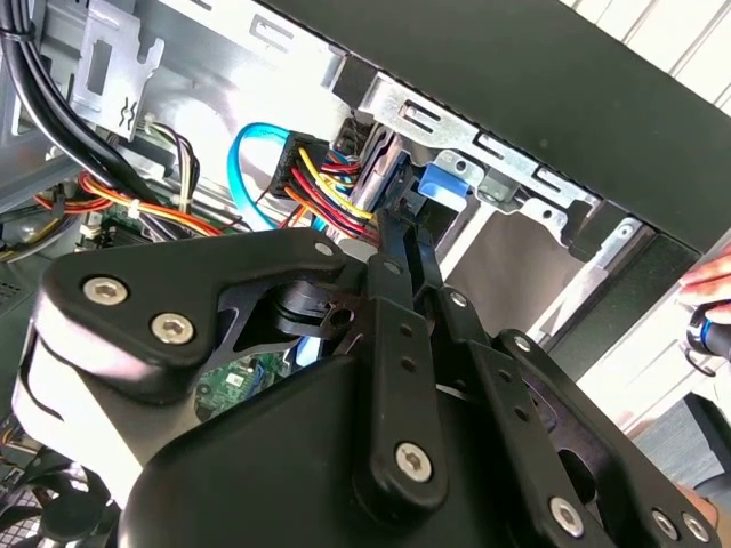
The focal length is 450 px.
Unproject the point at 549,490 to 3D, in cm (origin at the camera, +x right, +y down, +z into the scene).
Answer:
(2.9, 3.4, 6.9)

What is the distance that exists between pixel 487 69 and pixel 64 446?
0.416 feet

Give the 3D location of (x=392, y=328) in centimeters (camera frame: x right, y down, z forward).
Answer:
(0.6, 1.2, 9.4)

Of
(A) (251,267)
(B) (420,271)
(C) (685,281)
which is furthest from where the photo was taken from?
(C) (685,281)

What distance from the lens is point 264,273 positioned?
0.311 ft

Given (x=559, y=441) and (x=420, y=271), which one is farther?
(x=420, y=271)

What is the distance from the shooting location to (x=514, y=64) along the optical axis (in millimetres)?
119

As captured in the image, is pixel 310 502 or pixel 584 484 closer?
pixel 310 502

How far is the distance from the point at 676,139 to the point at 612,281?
1.91 inches

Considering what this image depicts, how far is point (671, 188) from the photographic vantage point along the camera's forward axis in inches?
5.28

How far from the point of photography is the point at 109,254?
3.08 inches

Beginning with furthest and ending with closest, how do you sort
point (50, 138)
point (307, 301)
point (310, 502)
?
point (50, 138), point (307, 301), point (310, 502)

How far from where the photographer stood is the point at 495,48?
0.12m

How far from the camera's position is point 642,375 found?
0.40 meters

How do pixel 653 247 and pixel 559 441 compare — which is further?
pixel 653 247

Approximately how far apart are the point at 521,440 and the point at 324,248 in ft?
0.21

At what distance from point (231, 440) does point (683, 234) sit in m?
0.15

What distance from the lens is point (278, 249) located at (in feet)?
0.34

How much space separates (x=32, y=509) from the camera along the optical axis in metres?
0.33

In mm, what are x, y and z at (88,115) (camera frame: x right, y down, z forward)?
(-147, -83, 238)

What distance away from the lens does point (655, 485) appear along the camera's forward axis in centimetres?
8.5

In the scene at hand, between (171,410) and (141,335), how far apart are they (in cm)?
1.3

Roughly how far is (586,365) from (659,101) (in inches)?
3.71
